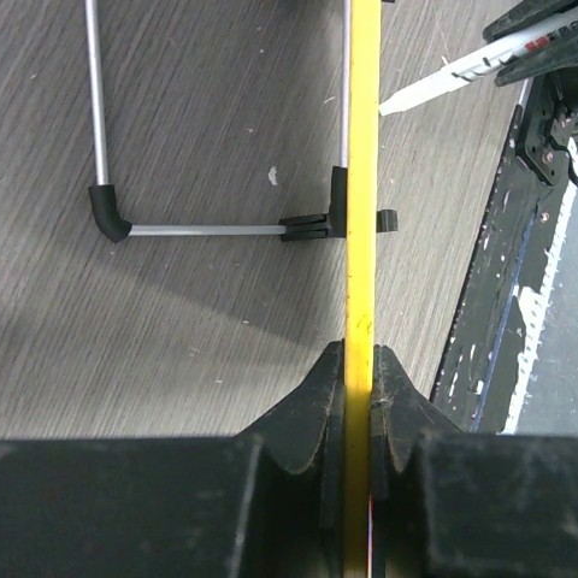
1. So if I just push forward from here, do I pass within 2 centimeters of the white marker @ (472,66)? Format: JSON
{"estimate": false}
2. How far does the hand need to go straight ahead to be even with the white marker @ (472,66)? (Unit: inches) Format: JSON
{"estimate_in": 4.6}
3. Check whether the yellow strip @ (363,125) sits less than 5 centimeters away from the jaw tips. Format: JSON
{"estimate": false}
